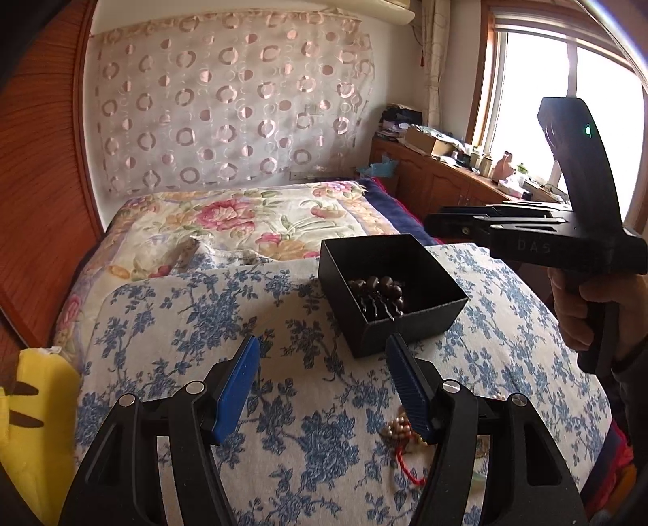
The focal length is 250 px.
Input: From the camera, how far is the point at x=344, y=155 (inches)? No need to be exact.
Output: 79in
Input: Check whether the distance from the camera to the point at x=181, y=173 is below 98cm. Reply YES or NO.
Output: NO
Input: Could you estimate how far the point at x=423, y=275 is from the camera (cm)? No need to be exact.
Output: 30cm
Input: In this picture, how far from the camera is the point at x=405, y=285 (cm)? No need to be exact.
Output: 31cm
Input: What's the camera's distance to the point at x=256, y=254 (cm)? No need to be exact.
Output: 75cm
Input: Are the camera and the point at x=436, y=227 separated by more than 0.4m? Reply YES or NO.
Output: NO
